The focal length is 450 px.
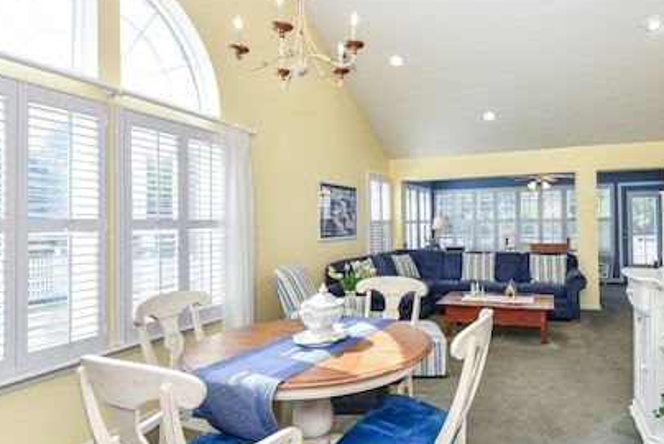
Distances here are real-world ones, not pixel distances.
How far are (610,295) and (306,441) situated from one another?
24.3 ft

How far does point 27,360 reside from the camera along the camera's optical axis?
252 cm

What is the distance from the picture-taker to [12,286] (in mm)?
2445

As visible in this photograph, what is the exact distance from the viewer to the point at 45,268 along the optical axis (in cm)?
258

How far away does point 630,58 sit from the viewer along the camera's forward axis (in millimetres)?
4498

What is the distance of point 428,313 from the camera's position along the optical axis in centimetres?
591

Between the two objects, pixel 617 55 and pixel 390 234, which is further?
pixel 390 234

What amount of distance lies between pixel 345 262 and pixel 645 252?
22.2 feet

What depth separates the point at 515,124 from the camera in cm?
600

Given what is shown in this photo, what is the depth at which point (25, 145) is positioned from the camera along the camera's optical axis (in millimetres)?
2472

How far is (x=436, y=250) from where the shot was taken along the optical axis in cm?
695

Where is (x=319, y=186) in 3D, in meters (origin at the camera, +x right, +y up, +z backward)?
(-0.11, 0.42, -5.31)

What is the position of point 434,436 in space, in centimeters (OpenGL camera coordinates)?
(42, -86, -181)

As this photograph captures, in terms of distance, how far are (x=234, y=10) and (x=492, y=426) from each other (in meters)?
3.81

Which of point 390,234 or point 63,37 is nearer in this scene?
point 63,37

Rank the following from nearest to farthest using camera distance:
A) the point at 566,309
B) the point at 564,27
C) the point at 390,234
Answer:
the point at 564,27 → the point at 566,309 → the point at 390,234

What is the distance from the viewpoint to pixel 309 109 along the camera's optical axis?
506 cm

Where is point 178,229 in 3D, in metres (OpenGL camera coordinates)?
(-1.07, -0.05, -3.36)

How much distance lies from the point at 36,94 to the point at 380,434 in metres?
2.39

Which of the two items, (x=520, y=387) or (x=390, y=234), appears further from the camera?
(x=390, y=234)

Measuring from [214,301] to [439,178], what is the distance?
4.76 meters

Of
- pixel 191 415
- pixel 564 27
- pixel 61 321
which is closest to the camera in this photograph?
pixel 191 415

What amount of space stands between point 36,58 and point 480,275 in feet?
18.6
